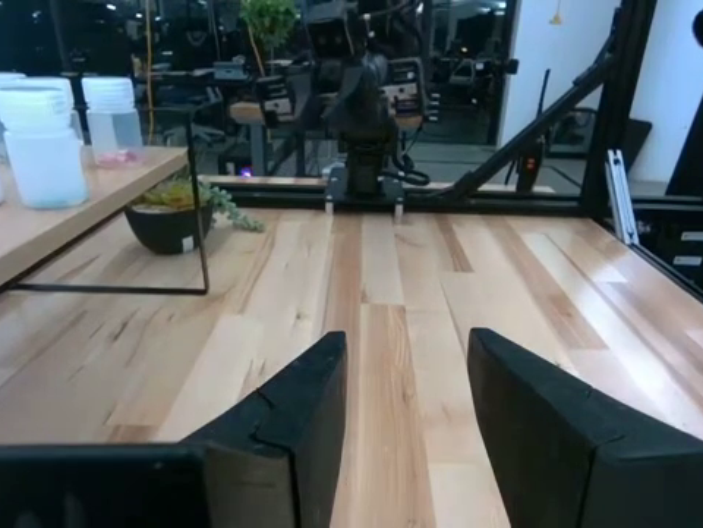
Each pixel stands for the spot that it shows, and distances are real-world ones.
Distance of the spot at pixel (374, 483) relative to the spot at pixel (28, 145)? 27.2 centimeters
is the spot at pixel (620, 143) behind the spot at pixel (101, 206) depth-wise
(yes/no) yes
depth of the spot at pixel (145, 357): 39.4 centimeters
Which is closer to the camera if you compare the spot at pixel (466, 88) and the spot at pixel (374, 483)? the spot at pixel (374, 483)
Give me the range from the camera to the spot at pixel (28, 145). 25.7 centimeters
